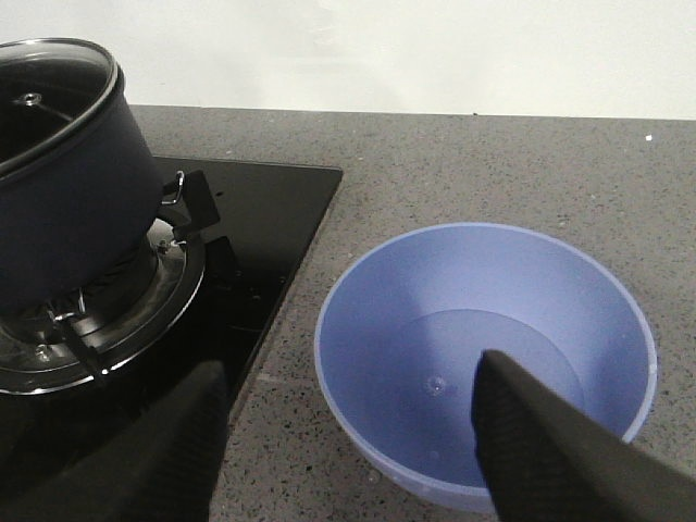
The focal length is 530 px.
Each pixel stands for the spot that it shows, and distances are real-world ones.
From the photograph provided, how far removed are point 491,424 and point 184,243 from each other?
0.340m

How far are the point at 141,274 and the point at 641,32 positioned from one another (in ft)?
1.382

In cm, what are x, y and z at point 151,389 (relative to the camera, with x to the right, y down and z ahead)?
(-12.2, 8.5, 32.5)

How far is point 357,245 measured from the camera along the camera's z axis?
401 millimetres

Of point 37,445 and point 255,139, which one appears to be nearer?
point 37,445

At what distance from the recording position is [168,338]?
0.352m

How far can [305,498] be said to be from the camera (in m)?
0.270

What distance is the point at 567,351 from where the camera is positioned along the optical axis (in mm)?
275

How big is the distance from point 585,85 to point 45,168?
1.381 ft

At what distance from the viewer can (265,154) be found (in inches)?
20.00

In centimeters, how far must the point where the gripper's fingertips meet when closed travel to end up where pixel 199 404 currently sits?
3.7

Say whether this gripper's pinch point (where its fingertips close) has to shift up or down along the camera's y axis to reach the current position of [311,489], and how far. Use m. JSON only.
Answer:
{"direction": "down", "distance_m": 0.091}

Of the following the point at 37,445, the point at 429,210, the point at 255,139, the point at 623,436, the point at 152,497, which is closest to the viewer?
the point at 152,497

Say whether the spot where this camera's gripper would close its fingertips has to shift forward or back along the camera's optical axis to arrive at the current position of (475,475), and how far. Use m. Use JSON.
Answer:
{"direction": "forward", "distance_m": 0.138}

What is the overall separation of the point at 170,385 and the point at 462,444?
0.176 metres

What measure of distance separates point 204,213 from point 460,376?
8.83 inches

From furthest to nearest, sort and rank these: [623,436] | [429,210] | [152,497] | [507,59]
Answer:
[507,59] > [429,210] > [623,436] > [152,497]

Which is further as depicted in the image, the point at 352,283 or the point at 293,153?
the point at 293,153

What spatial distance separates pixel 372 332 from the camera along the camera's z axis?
30.3 cm

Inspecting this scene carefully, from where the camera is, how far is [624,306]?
0.793 feet

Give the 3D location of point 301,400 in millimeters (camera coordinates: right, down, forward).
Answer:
(-29, 88, 311)

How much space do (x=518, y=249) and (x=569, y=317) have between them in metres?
0.042

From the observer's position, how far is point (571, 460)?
73mm

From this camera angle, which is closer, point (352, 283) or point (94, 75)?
point (352, 283)

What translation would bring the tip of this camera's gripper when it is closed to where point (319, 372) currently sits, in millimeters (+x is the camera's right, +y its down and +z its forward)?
(-15, 22, 118)

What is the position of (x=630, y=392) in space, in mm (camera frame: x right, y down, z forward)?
(116, 59, 223)

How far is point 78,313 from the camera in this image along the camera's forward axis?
11.91 inches
